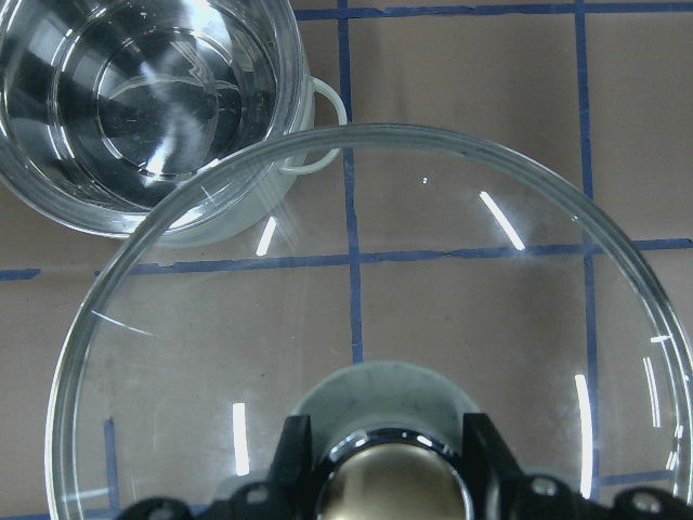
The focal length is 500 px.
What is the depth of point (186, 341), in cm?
49.4
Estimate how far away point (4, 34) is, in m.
0.365
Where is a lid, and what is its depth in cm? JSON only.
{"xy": [441, 254], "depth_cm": 50.3}
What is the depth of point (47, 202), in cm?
35.4
